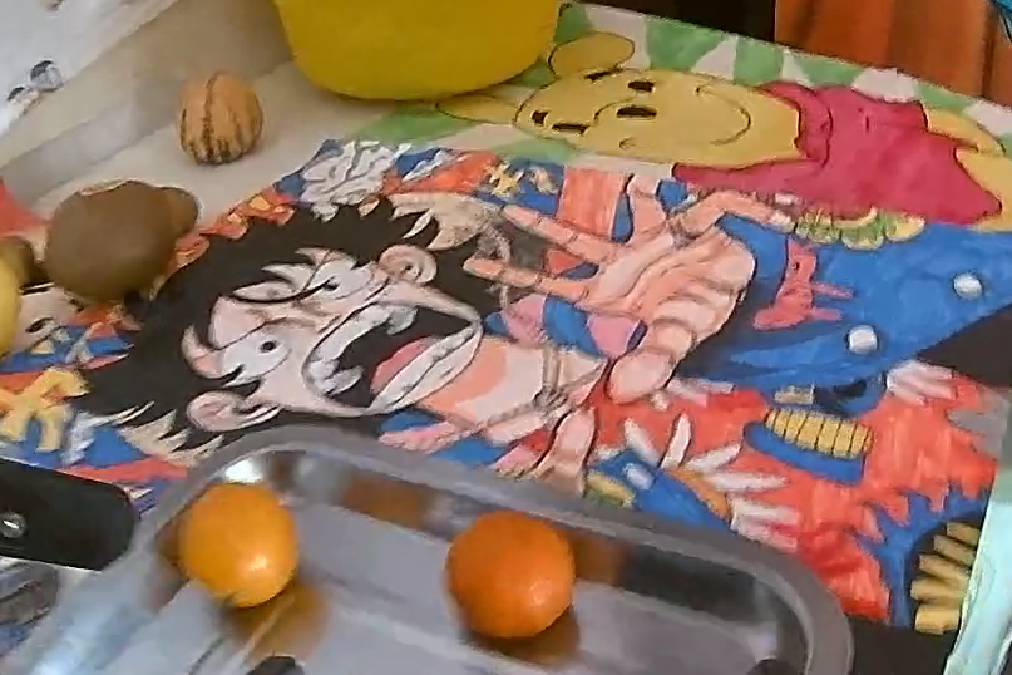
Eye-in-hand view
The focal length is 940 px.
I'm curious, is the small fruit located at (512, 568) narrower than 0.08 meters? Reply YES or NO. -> YES
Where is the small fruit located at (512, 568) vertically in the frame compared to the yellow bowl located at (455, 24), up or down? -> down
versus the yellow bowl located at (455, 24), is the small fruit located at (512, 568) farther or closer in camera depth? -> closer
